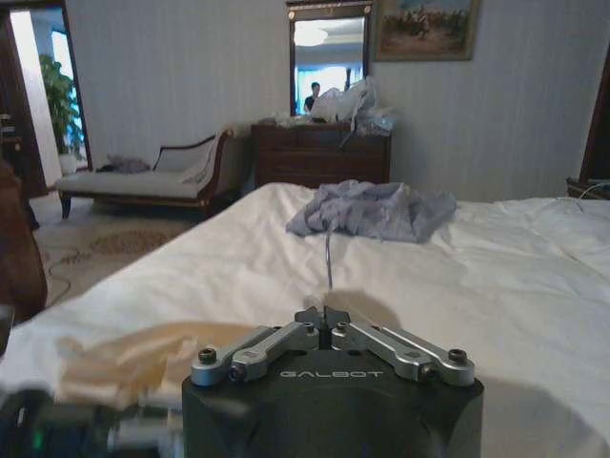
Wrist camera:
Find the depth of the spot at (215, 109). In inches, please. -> 146.7 in
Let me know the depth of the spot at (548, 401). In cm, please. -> 45.7 cm
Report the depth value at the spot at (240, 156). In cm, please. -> 341.8 cm
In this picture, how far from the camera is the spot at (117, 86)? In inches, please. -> 153.2 in
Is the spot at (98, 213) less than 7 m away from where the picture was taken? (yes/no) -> yes
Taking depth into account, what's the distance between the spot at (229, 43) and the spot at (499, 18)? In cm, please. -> 233.4 cm
